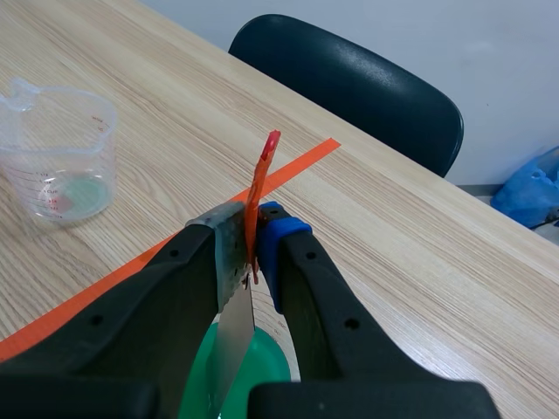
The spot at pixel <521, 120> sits 138.4 centimetres from the camera.
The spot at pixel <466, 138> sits 139.0 centimetres from the camera.
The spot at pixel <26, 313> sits 24.0 centimetres from the camera.
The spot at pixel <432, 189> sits 45.9 centimetres from the camera.
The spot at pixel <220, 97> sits 50.4 centimetres from the camera.
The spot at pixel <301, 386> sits 4.5 centimetres from the camera.
